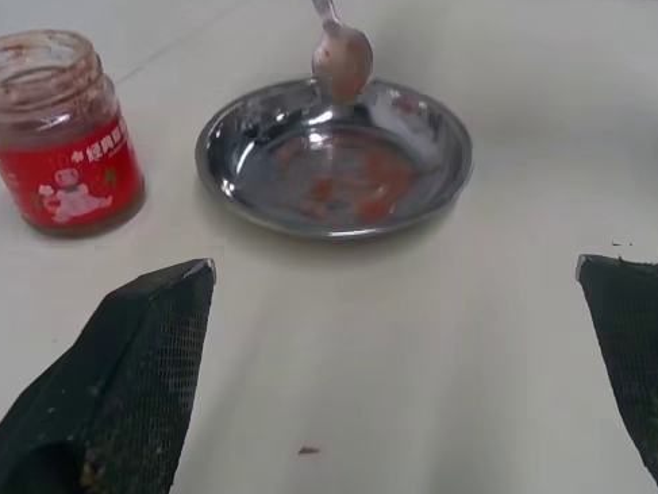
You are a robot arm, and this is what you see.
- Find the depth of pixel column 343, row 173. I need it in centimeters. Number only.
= 28.6
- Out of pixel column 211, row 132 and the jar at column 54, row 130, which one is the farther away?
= pixel column 211, row 132
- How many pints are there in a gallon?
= There are 8 pints in a gallon.
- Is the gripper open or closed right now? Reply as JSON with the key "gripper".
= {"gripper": "open"}
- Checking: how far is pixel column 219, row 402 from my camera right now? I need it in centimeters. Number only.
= 19.7
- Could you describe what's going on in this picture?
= A round, shiny metal dish with some reddish food or sauce in it sits on a pale surface, with a spoon at its far edge. To the left is a glass jar with a label and some residue inside. Two dark, textured gripper fingers reach in from the lower left and the right.
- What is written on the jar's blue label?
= The label is red, not blue.
